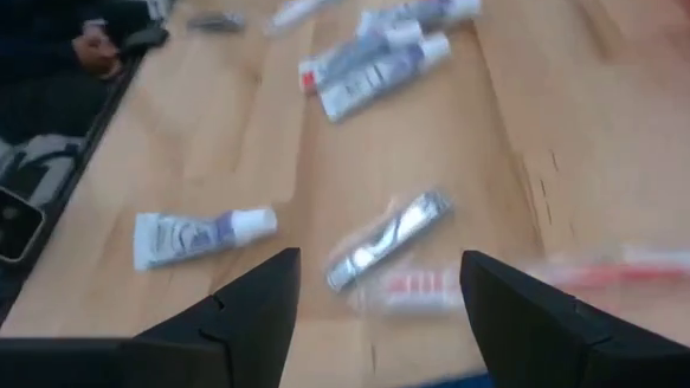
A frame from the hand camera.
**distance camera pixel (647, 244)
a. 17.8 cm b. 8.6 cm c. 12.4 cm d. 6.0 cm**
a

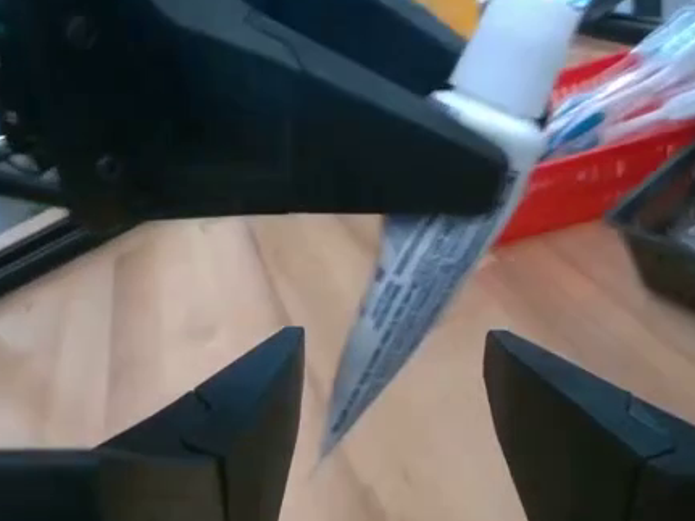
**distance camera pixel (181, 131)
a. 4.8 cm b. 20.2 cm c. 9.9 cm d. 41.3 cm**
c

